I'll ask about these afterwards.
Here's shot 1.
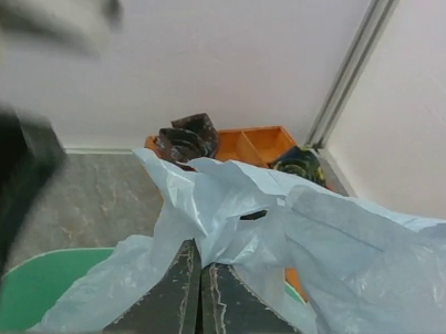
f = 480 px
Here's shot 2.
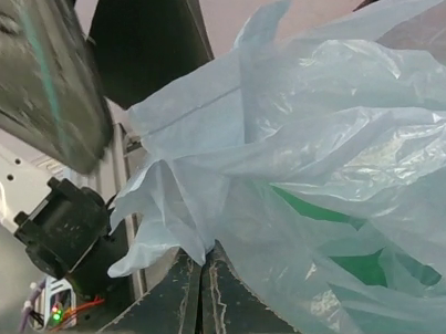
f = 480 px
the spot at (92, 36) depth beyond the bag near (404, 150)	1.1 inches
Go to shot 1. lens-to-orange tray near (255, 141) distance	33.3 inches
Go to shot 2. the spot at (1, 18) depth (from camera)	4.5 inches
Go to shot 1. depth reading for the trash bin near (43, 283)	11.6 inches
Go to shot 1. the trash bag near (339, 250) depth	6.7 inches
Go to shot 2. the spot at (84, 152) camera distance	4.3 inches
